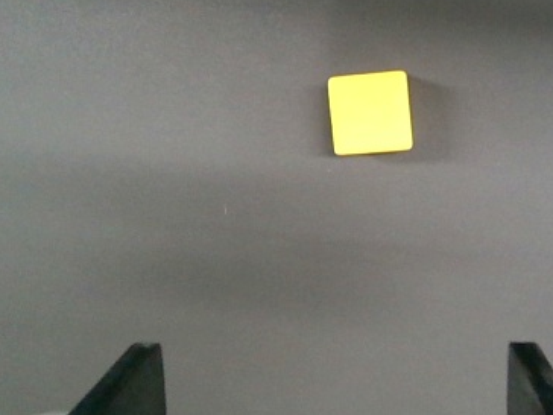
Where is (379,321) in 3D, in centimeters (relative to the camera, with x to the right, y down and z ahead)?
(7.7, 8.5, 44.2)

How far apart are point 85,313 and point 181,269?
87 millimetres

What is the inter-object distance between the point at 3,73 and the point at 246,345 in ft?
0.904

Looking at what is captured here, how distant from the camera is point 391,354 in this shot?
445 millimetres

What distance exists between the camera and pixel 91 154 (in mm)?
464

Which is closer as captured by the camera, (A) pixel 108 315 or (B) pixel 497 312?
(B) pixel 497 312

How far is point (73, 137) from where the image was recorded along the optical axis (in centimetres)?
46.4

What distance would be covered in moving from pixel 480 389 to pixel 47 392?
0.341 metres

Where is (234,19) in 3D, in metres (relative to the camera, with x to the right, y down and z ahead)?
(-0.030, -0.135, 0.421)

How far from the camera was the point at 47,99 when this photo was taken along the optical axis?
0.463 metres

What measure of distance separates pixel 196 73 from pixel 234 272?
0.495 feet

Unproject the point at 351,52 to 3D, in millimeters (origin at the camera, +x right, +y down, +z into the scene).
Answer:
(53, -110, 408)

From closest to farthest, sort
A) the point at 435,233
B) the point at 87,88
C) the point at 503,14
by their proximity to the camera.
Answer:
the point at 503,14 < the point at 435,233 < the point at 87,88

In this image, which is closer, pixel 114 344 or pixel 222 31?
pixel 222 31

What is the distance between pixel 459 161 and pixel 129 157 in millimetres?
244

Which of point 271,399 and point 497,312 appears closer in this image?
point 497,312

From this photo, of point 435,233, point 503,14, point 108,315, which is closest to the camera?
point 503,14

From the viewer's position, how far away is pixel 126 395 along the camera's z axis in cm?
13.9

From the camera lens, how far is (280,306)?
456 mm

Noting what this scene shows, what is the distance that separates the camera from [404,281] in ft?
1.417

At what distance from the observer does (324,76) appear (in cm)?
41.5

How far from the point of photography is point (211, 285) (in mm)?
464

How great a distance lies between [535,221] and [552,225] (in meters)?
0.012
